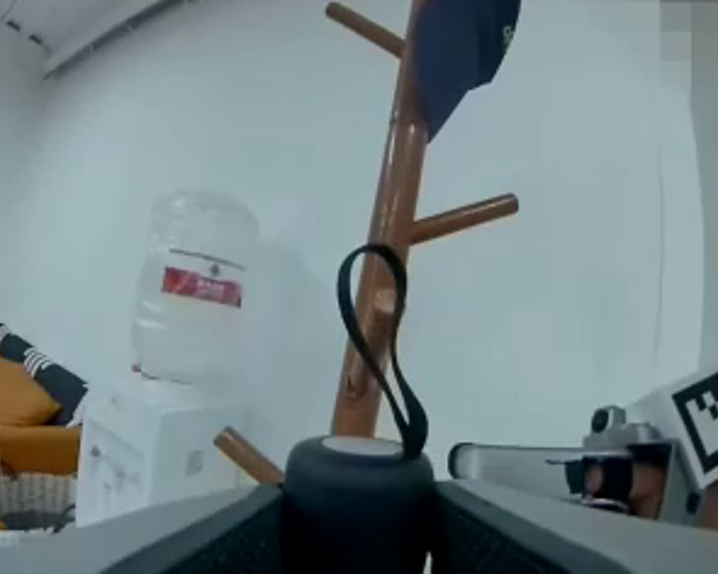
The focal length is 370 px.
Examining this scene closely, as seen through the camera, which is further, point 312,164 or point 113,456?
point 312,164

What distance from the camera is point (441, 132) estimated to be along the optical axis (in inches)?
35.92

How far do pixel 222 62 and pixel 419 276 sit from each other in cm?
135.0

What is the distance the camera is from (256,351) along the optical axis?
3.153 feet

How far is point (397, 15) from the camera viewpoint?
1.10 metres

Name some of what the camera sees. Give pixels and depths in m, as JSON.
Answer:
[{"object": "wooden coat stand", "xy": [405, 164], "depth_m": 0.267}]

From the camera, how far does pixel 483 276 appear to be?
785mm

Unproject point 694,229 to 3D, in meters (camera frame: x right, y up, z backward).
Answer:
(0.722, 0.132, -0.629)

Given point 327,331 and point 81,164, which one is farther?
point 81,164

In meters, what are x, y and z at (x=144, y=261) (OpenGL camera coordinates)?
(-0.505, 0.064, -0.797)

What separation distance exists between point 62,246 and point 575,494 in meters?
2.27

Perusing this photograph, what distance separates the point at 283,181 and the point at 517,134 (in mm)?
665

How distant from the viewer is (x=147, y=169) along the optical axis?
1436 mm

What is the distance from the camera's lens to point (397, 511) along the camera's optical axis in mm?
91

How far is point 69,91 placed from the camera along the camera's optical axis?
2.25m

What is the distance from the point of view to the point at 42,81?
8.029ft

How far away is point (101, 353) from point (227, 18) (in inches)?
65.20
